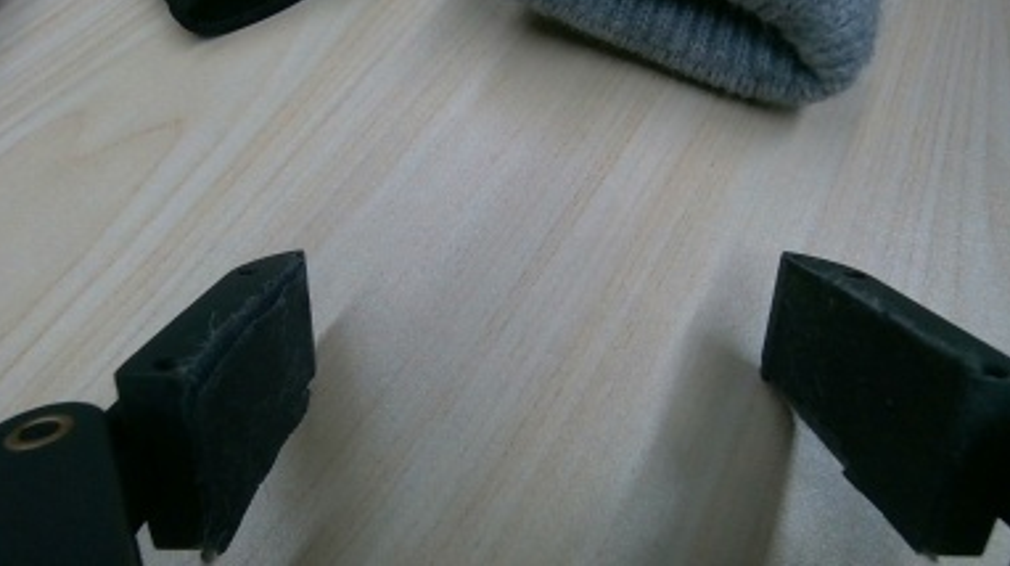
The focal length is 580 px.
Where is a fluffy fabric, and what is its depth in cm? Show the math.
Position in the image: (744, 6)
Edge pixels: (551, 18), (876, 18)
Size in the image = 876 - 551 = 325 px
Physical size: about 6.6 cm
Distance = focal length * physical size / size in the image = 580 * 6.6 / 325 = 11.8 cm
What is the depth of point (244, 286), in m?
0.076
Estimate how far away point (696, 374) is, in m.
0.104
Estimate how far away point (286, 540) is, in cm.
9.1
